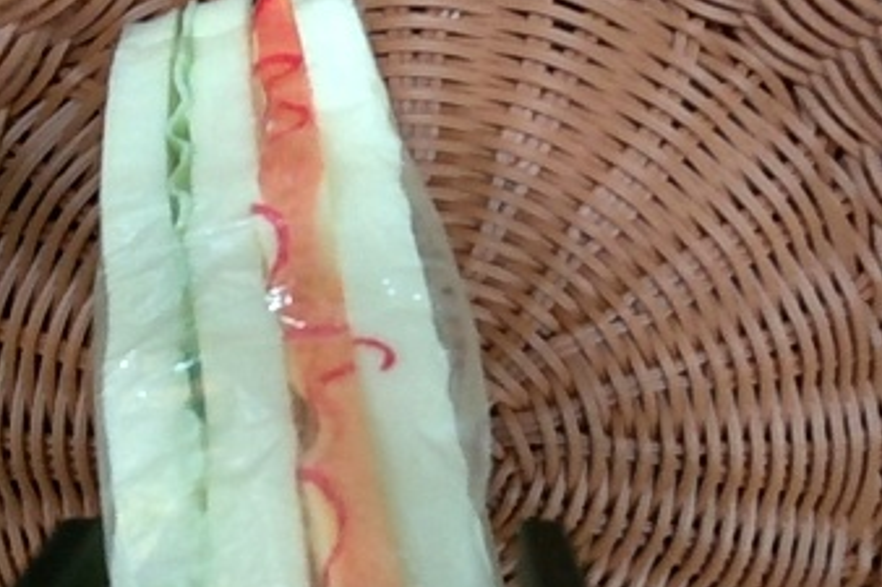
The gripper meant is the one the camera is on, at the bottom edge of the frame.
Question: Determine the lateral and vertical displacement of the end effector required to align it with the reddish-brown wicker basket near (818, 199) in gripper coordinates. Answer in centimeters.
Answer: 10 cm to the right, 5 cm up.

